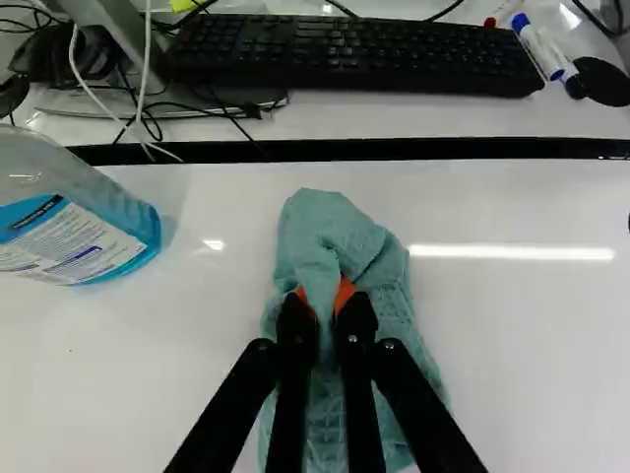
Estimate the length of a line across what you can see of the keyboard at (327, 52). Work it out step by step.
Real size ~ 42.8 cm
Endpoints: (171, 46), (531, 61)
Size in the image = sqrt((531 - 171)**2 + (61 - 46)**2) = 360 px
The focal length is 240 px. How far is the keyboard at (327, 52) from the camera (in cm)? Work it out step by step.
Distance from the camera = focal length * real size / size in the image = 240 * 42.8 / 360 = 28.5 cm
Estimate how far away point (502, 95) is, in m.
0.277
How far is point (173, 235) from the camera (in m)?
0.240
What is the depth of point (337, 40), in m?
0.277
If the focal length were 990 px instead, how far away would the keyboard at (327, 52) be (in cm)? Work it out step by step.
Distance from the camera = focal length * real size / size in the image = 990 * 42.8 / 360 = 117.7 cm
